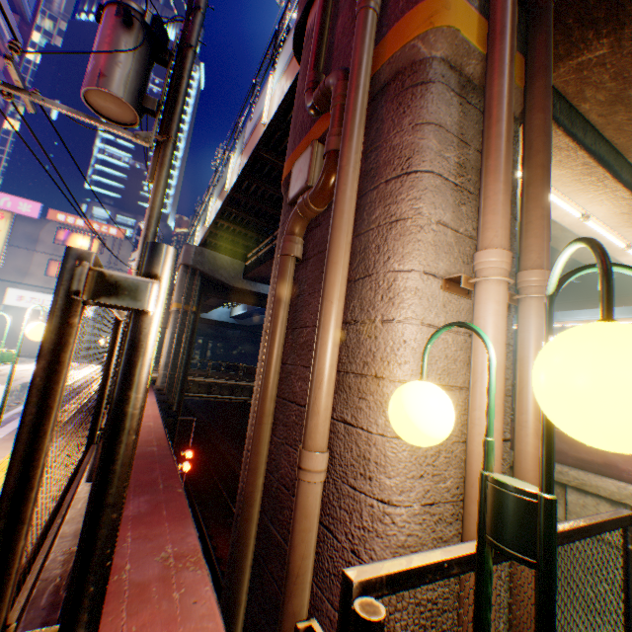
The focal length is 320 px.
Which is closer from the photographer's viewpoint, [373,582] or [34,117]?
[373,582]

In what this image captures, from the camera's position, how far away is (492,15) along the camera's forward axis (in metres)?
2.50

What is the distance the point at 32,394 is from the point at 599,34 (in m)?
7.17

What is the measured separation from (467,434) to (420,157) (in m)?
2.04

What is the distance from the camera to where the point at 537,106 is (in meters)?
2.61

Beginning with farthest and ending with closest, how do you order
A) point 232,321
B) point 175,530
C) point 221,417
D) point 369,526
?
point 232,321 > point 221,417 > point 369,526 > point 175,530

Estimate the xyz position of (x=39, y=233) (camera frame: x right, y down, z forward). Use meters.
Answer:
(-24.06, -7.19, 27.55)

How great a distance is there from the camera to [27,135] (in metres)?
49.7

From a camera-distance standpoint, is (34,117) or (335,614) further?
(34,117)

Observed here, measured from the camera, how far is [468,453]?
2.00m

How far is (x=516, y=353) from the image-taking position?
2387 millimetres

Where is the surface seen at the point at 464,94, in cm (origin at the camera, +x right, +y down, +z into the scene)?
(126, -188, 269)

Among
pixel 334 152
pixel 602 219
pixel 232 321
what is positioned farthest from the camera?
pixel 232 321

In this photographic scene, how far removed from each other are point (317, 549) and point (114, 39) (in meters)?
7.08

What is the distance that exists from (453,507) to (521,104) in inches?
141

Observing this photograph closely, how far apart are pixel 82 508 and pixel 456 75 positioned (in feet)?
19.4

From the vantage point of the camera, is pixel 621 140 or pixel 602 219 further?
pixel 602 219

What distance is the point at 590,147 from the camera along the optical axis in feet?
18.8

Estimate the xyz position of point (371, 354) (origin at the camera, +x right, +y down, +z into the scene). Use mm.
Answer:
(416, 284, 2357)

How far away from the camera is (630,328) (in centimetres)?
65

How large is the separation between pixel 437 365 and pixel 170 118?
231 inches

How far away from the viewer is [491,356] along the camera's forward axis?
1174 mm

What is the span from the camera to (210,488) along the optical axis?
22219 mm
